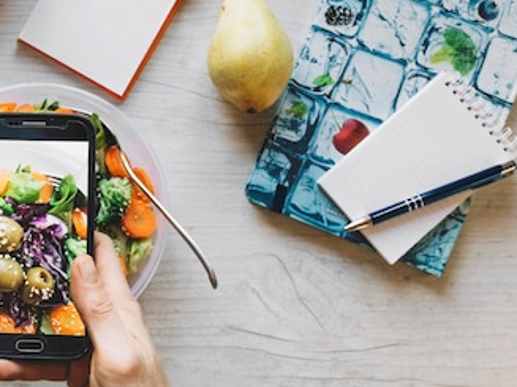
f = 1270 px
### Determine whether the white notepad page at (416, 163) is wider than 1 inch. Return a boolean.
True

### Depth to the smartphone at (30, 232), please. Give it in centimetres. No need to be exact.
80 centimetres.

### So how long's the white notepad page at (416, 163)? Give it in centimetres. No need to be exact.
11 centimetres.

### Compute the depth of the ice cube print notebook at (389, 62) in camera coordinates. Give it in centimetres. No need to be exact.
87 centimetres.

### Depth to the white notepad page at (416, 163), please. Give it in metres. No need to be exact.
0.86 metres.

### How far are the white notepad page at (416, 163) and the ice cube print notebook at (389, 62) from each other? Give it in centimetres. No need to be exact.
7 centimetres.

